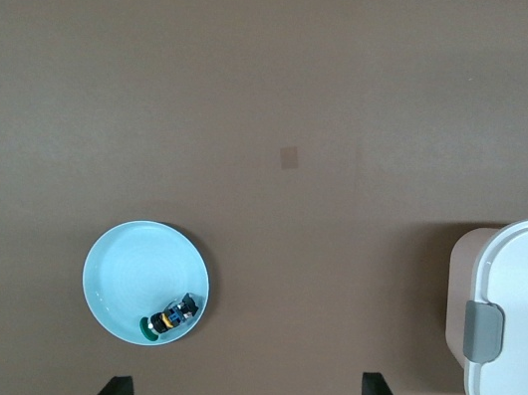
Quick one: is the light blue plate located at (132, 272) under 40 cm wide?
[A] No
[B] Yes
B
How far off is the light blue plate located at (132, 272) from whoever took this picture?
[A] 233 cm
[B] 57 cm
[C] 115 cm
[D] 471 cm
B
